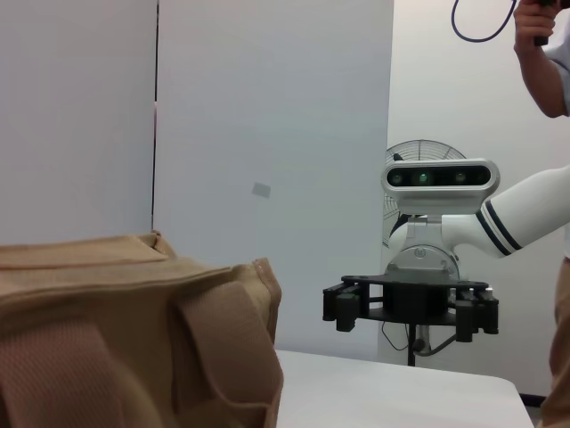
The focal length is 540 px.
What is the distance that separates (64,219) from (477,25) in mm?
2425

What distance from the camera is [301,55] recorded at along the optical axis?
86.9 cm

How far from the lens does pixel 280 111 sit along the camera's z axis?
88.3 cm

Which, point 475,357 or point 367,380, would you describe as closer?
point 367,380

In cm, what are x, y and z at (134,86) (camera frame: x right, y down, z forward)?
(-22.9, -20.7, 86.8)

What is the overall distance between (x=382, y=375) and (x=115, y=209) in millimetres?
463

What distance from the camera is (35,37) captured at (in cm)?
63.8

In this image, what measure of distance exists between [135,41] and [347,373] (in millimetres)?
605

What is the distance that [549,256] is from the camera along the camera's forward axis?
258.7 cm

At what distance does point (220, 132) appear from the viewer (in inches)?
35.95

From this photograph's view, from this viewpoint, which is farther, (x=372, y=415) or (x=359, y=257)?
(x=359, y=257)

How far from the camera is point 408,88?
269.2 centimetres

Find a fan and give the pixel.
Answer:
(419, 150)

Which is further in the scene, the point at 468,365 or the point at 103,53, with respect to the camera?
the point at 468,365

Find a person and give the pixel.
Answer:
[547,54]

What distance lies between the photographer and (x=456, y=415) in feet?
2.14

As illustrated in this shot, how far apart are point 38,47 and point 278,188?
40.3 centimetres

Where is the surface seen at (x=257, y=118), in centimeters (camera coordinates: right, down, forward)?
(-3.5, -16.2, 89.4)

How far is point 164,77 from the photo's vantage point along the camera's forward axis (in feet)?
3.08
